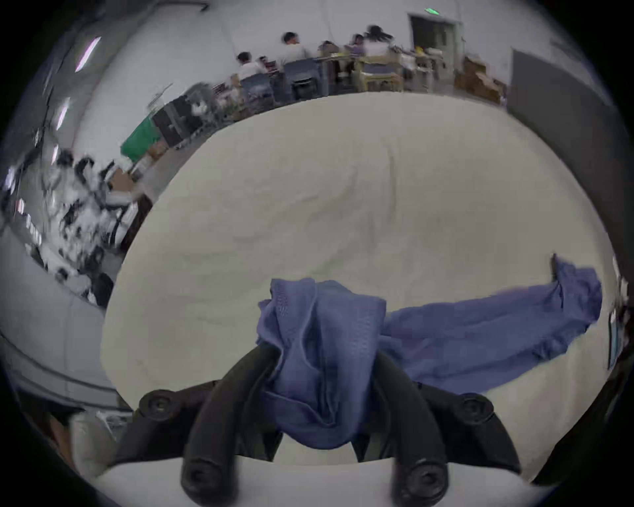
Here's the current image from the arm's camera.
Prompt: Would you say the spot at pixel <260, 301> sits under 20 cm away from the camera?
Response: nope

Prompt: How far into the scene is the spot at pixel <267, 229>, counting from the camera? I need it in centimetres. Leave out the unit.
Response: 35

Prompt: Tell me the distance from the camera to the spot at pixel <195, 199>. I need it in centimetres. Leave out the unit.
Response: 52

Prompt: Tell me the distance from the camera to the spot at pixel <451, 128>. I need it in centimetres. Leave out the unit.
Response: 42

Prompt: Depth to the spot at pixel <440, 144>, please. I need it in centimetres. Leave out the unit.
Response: 38

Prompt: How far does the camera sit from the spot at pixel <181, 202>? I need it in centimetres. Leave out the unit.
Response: 56

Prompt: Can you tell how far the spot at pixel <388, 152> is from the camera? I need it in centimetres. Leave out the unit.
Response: 39

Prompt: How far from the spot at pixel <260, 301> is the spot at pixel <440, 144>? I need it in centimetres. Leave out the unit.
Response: 57

